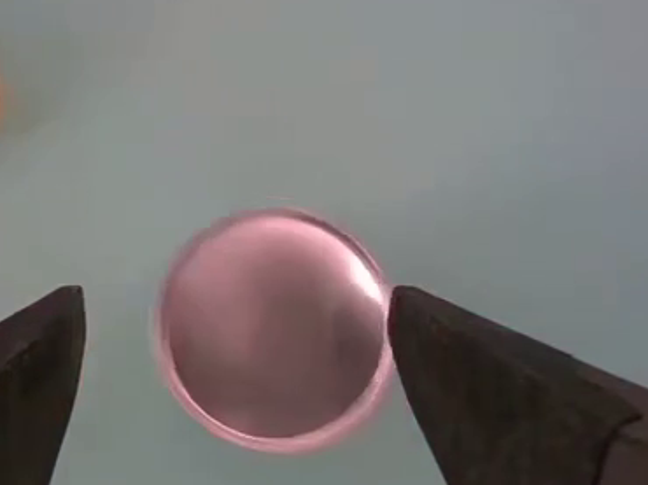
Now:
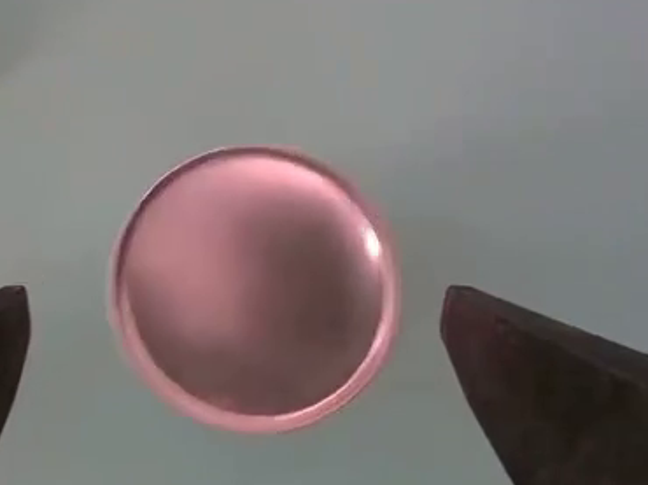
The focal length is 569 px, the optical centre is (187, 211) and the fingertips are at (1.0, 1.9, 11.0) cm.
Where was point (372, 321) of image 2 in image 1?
[372, 361]
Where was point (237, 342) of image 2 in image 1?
[257, 376]
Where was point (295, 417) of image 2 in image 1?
[303, 441]
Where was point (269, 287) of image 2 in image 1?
[288, 330]
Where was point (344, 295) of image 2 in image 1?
[350, 339]
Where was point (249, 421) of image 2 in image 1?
[264, 442]
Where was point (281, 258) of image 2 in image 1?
[300, 307]
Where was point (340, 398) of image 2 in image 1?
[341, 424]
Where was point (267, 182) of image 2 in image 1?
[294, 242]
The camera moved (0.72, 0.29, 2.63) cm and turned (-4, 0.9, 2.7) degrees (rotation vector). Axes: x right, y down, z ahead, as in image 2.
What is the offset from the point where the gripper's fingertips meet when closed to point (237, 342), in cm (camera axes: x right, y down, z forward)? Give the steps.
Same point in image 1: (257, 376)
Lens distortion: small, but the parallax is too slight for a reliable depth
Estimated depth ≈ 12.7 cm
Right of the camera = (x − centre x) × depth / focal length = (237 − 187) × 12.7 / 569 = 1.1 cm
Down from the camera = (y − centre y) × depth / focal length = (342 − 211) × 12.7 / 569 = 2.9 cm
Offset = (right, down, depth) − fingertips = (1.1, 2.9, 12.7) − (1.0, 1.9, 11.0) = (0.1, 1.0, 1.7) cm
Is that point where the fingertips would close? maybe
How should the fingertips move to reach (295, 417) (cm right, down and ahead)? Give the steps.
Same point in image 1: (303, 441)
Lens distortion: small
Corrected for the turn = (303, 441) rotated by (4, -0.9, -2.7) degrees = (300, 390)
Shift in y = 390 − 417 = -27 px
Pixels from centre = 390 − 211 = 179 px
Depth = (focal length × move down − pixels from centre × move ahead) / shift = (569 × 0.29 − 179 × 2.63) / (-27) = (165.01 − 470.77) / (-27) = -305.76 / (-27) = 11.3 cm
Right of the camera = (x − centre x) × depth / focal length = (295 − 187) × 11.3 / 569 = 2.1 cm
Down from the camera = (y − centre y) × depth / focal length = (417 − 211) × 11.3 / 569 = 4.1 cm
Offset = (right, down, depth) − fingertips = (2.1, 4.1, 11.3) − (1.0, 1.9, 11.0) = (1.1, 2.2, 0.3) cm
Is that point where the fingertips would close? no
